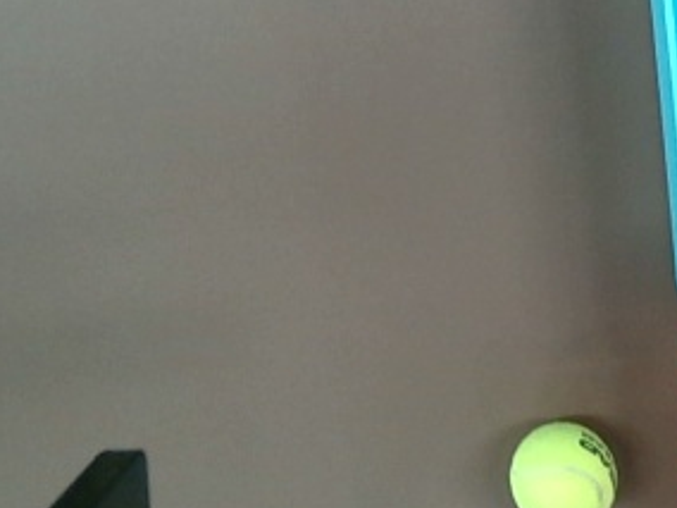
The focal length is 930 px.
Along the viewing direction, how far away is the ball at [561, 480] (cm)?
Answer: It's roughly 54.0 cm from the lens.
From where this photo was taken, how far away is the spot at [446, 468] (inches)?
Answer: I'd estimate 24.2 in.
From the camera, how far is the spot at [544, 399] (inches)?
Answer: Estimated at 23.1 in.
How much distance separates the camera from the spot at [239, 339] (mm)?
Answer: Roughly 606 mm.
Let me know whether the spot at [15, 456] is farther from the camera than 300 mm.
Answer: yes
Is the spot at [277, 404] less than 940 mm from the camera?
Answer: yes
